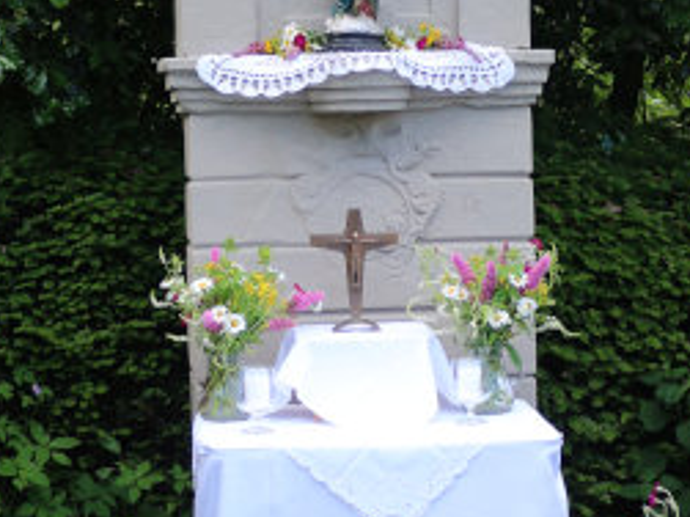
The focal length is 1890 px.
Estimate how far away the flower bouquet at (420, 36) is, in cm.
639.6
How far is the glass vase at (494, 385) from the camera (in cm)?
585.9
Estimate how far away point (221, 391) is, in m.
5.840
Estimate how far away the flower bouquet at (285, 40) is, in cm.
630.9
